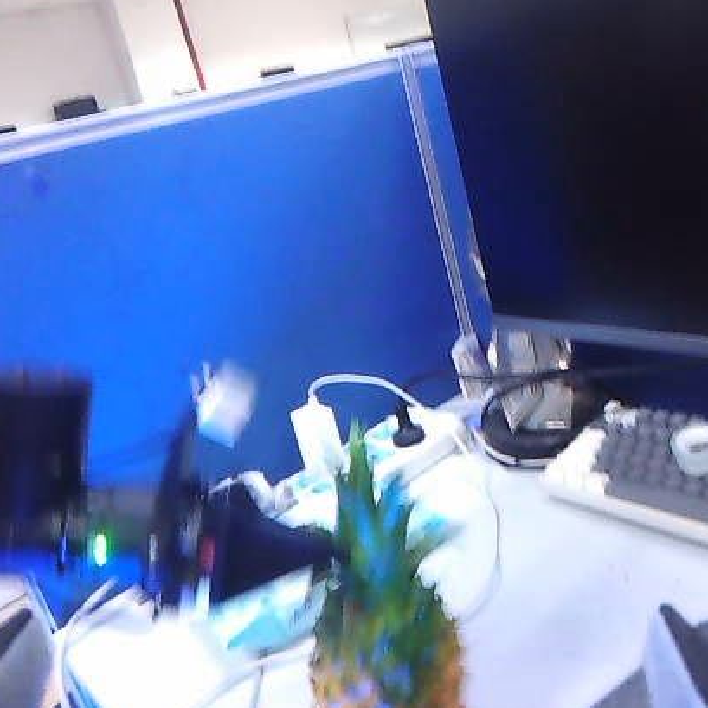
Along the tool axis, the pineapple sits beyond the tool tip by 23.0 centimetres.
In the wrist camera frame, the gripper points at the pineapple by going down.
